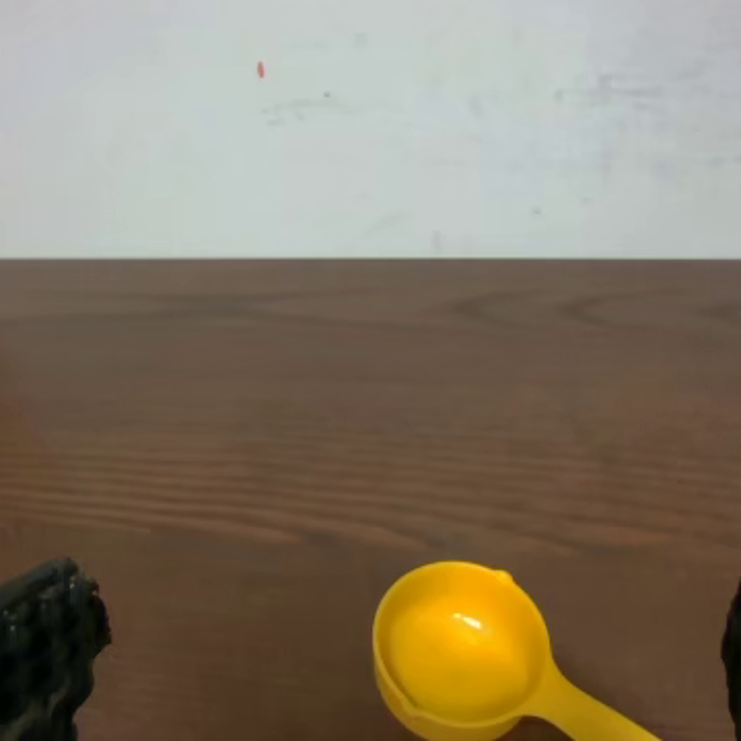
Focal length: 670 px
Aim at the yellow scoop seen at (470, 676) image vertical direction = down
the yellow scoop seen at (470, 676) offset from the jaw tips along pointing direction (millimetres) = 101
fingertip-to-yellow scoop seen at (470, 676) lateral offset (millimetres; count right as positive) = +20
